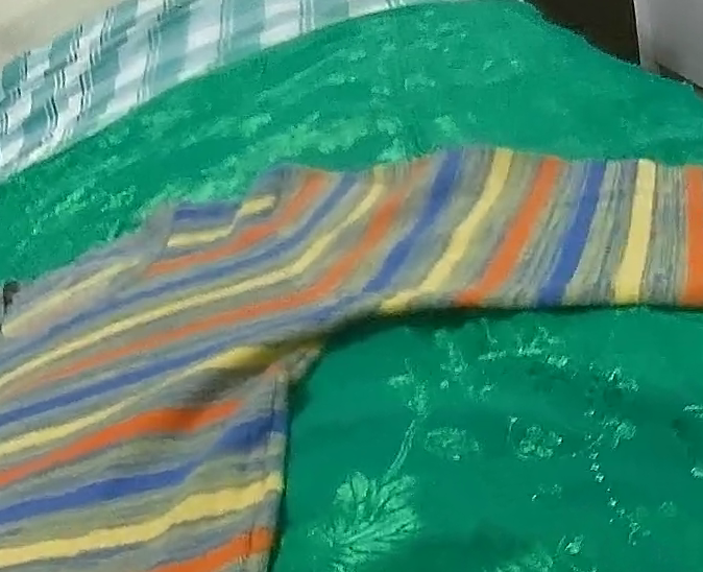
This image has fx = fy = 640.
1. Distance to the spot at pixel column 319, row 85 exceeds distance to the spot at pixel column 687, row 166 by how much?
37 cm
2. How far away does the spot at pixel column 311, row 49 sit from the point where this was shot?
92 cm
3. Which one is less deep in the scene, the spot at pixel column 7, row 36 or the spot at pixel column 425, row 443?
the spot at pixel column 425, row 443
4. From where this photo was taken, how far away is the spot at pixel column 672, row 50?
174 cm
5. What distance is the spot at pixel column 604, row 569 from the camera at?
15 cm
